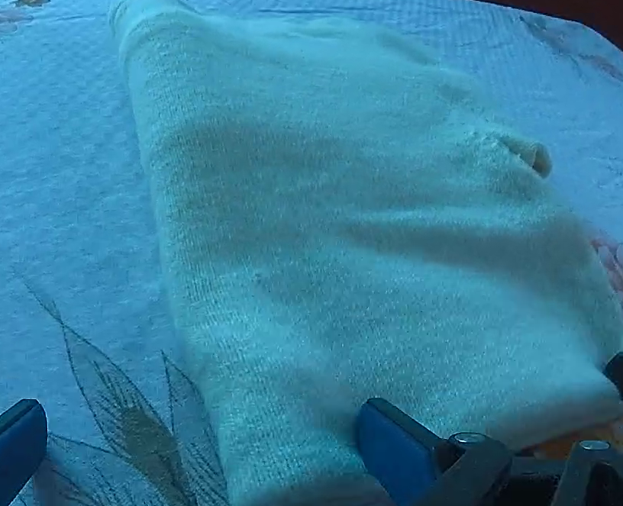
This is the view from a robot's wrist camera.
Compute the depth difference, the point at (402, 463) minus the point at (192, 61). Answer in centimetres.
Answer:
-10.8 centimeters
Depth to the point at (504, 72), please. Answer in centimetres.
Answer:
46.0 centimeters
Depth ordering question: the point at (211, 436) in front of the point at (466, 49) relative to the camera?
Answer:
Yep
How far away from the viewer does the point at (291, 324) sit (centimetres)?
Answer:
16.2 centimeters
